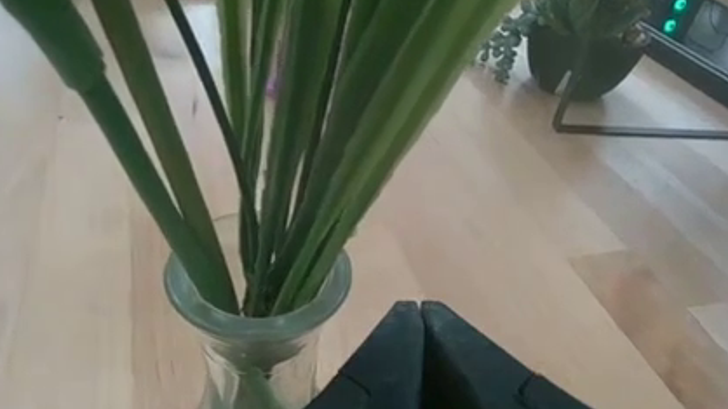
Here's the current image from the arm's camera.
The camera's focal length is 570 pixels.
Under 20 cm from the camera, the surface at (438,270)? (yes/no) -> no
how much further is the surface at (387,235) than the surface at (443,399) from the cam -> around 24.0 cm
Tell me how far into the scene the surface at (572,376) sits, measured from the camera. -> around 25.6 cm
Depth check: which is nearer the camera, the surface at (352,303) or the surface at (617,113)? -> the surface at (352,303)
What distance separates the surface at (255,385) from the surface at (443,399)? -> around 4.9 cm
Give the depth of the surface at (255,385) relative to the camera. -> around 11.5 cm
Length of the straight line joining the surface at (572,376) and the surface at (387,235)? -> around 12.2 cm
